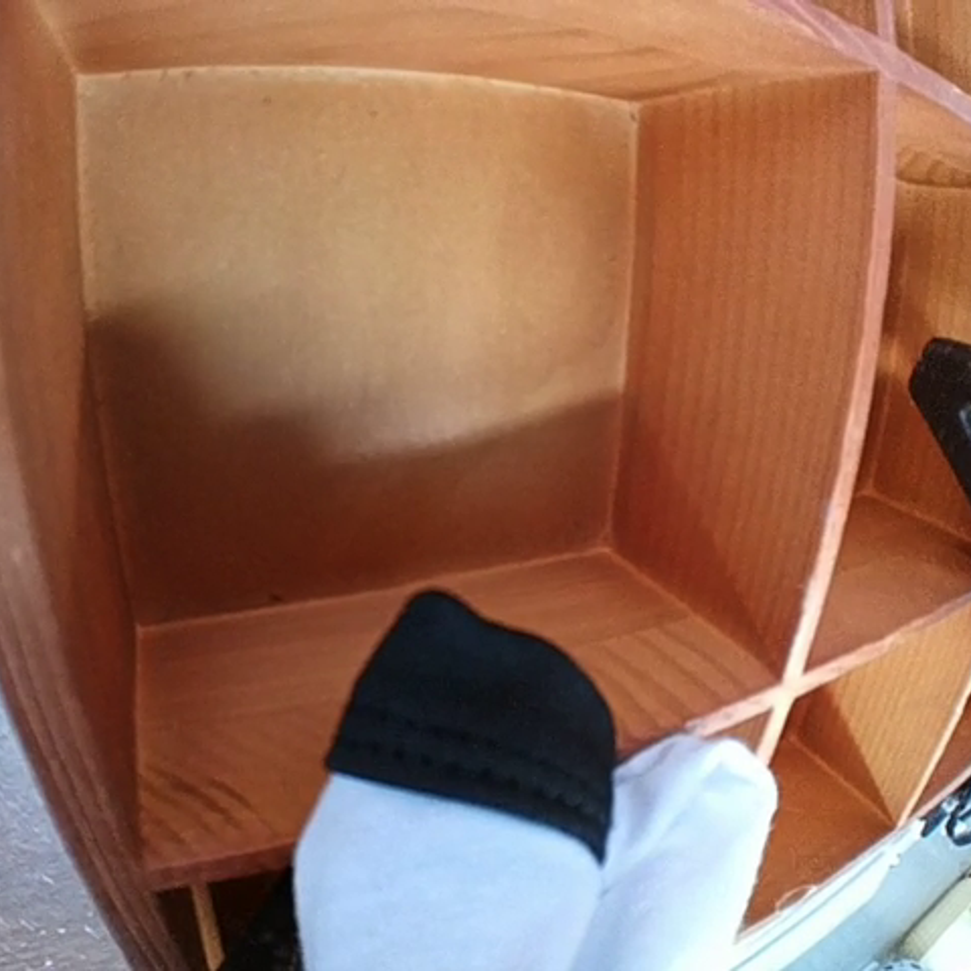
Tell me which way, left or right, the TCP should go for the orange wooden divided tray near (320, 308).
left
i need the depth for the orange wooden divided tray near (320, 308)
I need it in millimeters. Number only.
87
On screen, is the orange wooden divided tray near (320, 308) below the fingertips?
no
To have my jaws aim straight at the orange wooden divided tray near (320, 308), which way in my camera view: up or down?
up
